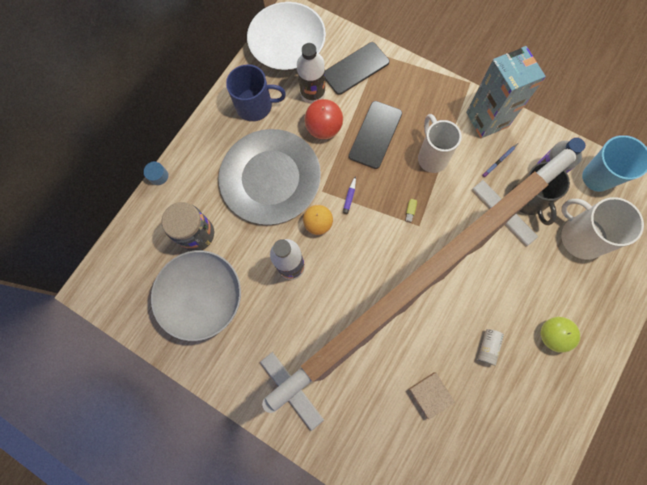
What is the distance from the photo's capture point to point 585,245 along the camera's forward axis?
2.828 ft

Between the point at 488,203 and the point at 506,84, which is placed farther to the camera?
the point at 488,203

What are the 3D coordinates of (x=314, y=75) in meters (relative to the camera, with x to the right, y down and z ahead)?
(-0.019, -0.338, 0.924)

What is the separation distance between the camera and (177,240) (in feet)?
2.84

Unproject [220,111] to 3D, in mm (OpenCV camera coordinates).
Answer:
(-232, -294, 1029)

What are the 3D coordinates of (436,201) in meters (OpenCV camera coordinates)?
(0.237, -0.086, 0.959)

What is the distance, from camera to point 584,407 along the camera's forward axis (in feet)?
2.79

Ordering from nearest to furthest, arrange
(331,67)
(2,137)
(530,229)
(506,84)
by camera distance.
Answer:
1. (2,137)
2. (506,84)
3. (530,229)
4. (331,67)

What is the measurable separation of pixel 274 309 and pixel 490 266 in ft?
1.45

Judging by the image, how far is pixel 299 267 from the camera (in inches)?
33.86

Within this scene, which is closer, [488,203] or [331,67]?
[488,203]

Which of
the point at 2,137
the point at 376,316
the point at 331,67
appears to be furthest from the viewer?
the point at 331,67

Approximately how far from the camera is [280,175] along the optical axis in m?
0.98

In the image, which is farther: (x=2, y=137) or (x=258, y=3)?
(x=258, y=3)

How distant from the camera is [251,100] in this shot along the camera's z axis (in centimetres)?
94.0

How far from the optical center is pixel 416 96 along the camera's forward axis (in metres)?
1.02

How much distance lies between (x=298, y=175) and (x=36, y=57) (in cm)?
49.8

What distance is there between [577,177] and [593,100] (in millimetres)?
915

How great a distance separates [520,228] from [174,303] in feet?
2.34

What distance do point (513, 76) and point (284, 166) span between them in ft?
1.56

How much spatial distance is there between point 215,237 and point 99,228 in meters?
0.34

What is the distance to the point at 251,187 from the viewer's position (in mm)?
977

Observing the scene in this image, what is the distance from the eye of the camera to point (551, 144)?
98.2cm
